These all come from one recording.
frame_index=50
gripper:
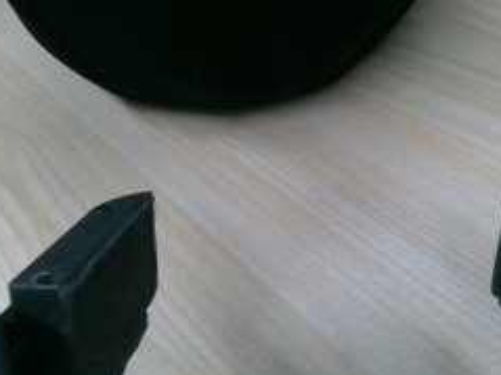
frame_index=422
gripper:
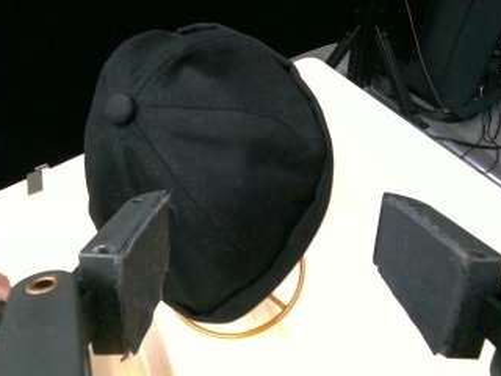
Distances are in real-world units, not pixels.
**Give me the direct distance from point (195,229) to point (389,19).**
approx. 61.0 inches

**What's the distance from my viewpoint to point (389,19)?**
approx. 55.5 inches

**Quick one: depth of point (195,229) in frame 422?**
approx. 6.8 inches

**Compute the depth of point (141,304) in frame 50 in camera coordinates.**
approx. 3.5 inches

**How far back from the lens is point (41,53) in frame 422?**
approx. 37.4 inches

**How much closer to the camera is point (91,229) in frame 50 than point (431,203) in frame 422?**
13.2 inches

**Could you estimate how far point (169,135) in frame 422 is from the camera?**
approx. 6.7 inches

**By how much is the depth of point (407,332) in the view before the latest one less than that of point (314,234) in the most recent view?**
3.6 inches

